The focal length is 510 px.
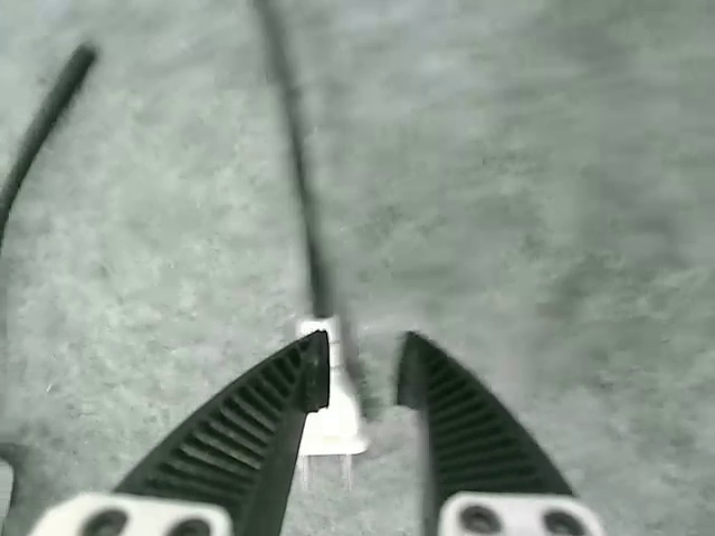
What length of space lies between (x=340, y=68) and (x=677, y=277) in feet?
0.338

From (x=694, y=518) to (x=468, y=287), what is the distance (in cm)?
9.2

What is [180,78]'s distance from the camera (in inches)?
5.69

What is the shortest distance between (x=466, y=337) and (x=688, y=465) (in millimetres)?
69

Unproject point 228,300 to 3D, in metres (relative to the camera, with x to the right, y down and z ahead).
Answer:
(-0.038, 0.012, 0.155)

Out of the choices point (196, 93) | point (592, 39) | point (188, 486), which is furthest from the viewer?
point (196, 93)

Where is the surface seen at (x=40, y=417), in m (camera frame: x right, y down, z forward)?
(-0.107, 0.053, 0.175)

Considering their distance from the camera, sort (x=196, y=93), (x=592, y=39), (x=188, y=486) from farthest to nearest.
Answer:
1. (x=196, y=93)
2. (x=592, y=39)
3. (x=188, y=486)

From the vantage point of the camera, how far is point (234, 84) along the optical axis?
14.2 centimetres

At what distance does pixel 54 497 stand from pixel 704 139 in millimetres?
230

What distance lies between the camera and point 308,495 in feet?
0.537

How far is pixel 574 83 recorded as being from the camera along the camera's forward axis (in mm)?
127

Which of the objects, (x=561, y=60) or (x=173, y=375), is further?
(x=173, y=375)

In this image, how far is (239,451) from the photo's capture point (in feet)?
0.293

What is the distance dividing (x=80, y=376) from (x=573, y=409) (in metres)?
0.154

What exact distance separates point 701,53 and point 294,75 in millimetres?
100

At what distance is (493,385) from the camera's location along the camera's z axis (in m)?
0.145

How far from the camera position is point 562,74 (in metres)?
0.127

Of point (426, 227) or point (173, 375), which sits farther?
point (173, 375)

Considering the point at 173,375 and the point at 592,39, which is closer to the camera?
the point at 592,39

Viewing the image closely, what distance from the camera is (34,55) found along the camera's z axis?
5.94 inches

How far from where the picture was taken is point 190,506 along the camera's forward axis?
2.89 inches

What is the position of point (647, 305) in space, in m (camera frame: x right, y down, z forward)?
(0.077, 0.011, 0.133)
